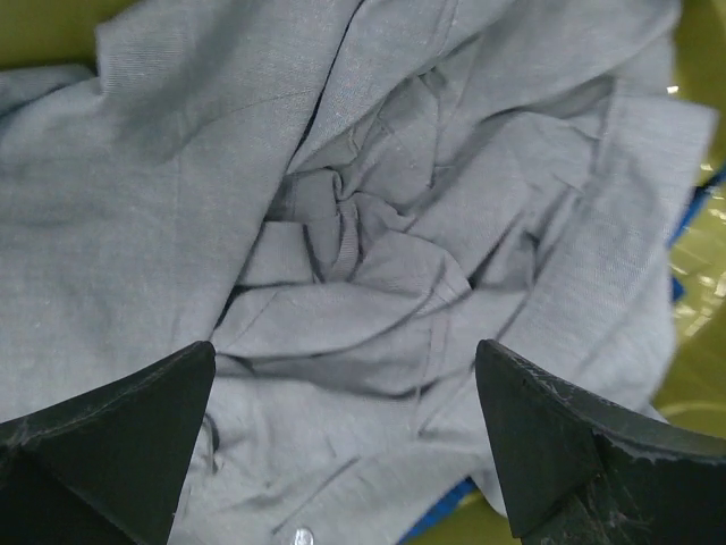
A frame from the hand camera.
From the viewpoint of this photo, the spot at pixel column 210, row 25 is 130 mm away.
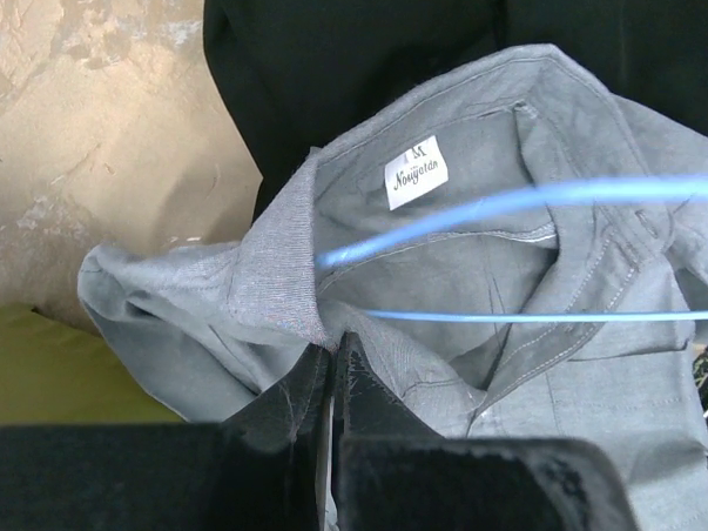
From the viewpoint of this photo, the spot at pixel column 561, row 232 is 265 mm away.
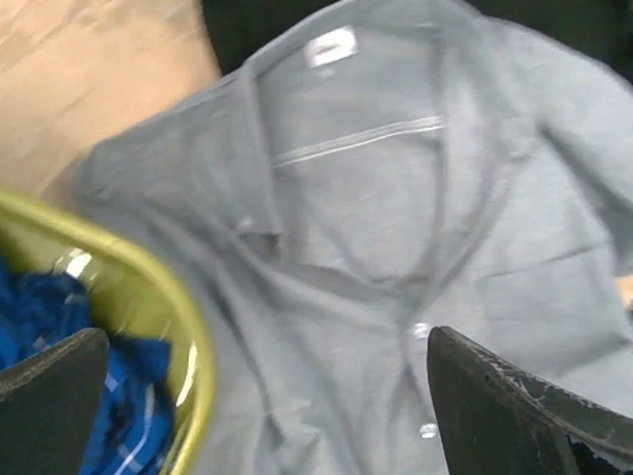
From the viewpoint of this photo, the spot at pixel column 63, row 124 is 428 mm away.
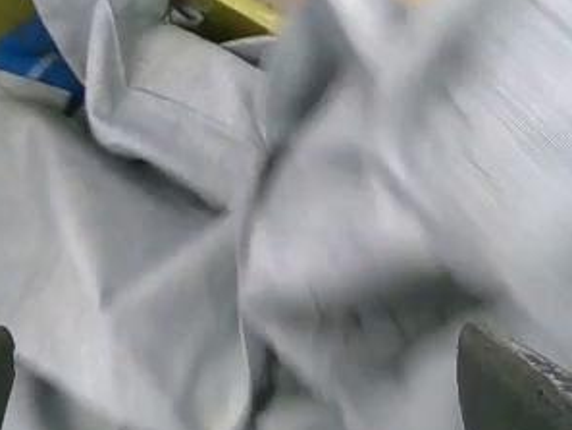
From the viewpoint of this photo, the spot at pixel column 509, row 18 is 190 mm away.
